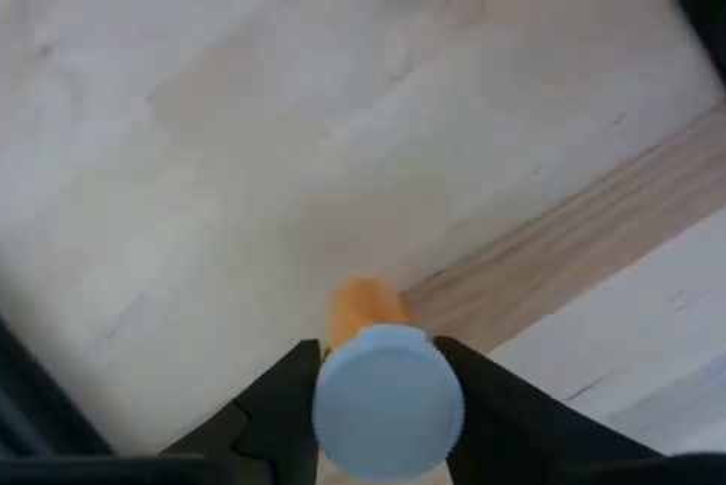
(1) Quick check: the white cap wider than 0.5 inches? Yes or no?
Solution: yes
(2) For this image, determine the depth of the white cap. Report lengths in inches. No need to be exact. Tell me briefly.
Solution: 3 inches from the camera.
